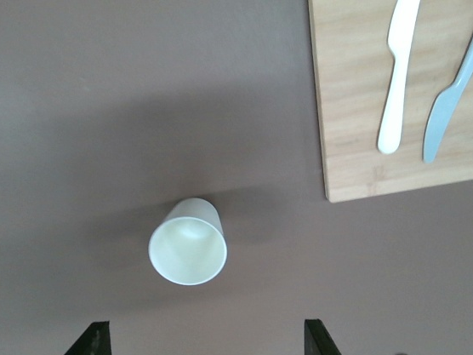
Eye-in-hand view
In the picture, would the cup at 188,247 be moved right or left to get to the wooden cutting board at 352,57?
right
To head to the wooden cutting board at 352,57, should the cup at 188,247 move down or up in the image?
up
